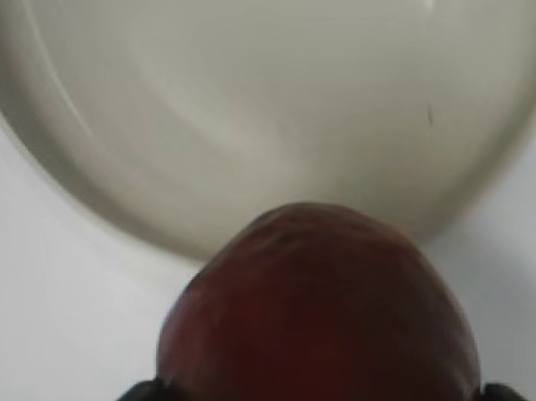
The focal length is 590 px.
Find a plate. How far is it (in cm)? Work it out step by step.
Pixel: (184, 117)
Opposite edges: (11, 129), (528, 129)
Span in the image = 528 − 11 = 517 px
Real span ≈ 18.1 cm
Distance from the camera = focal length × real span ÷ span in the image = 590 × 18.1 ÷ 517 = 20.7 cm
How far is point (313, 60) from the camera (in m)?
0.215
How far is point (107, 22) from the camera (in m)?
0.215
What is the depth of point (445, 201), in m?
0.212
